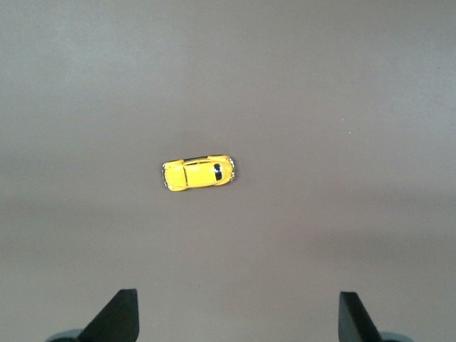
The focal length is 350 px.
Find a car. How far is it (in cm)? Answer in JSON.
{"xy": [184, 174], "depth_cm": 52.5}
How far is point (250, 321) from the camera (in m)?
0.601
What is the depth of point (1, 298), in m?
0.593
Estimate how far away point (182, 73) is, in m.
0.527
